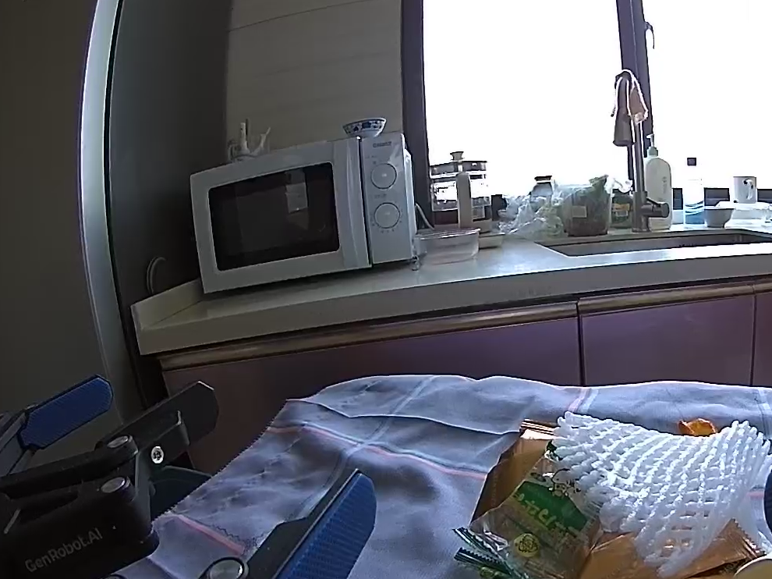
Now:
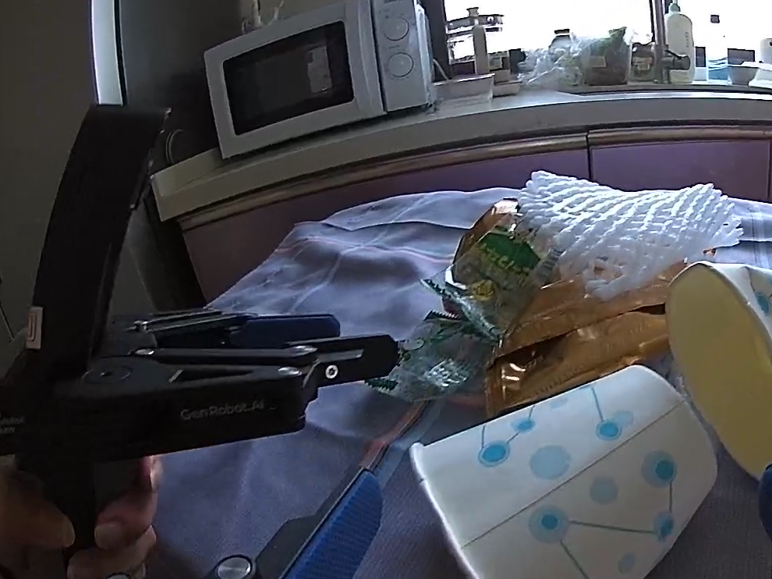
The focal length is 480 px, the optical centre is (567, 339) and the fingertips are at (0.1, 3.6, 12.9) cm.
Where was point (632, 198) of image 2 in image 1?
[672, 447]
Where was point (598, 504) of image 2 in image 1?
out of view
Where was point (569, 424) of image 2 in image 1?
out of view
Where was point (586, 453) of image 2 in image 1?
out of view
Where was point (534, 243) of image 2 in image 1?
[576, 498]
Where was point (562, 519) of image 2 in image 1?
out of view
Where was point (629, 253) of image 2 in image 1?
[690, 530]
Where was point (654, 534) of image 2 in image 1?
out of view
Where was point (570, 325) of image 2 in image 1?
out of view
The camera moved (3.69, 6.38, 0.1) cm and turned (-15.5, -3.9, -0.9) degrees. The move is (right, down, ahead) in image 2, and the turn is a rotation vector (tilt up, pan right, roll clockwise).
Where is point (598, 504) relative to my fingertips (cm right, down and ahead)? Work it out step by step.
In image 1: out of view, so can't triangulate
Depth ~ 12.0 cm
Right of the camera ~ 0.8 cm
Down from the camera ~ 4.3 cm
From the fingertips = (right, down, depth) - fingertips = (0.8, 4.3, 12.0) - (0.1, 3.6, 12.9) = (0.7, 0.7, -0.9) cm
Between the fingers? yes
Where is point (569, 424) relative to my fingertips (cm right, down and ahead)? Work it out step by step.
In image 1: out of view, so can't triangulate
Depth ~ 13.6 cm
Right of the camera = (x - centre x) * depth / focal length = (569 - 567) * 13.6 / 480 = 0.1 cm
Down from the camera = (y - centre y) * depth / focal length = (424 - 339) * 13.6 / 480 = 2.4 cm
From the fingertips = (right, down, depth) - fingertips = (0.1, 2.4, 13.6) - (0.1, 3.6, 12.9) = (0.0, -1.2, 0.7) cm
Between the fingers? maybe
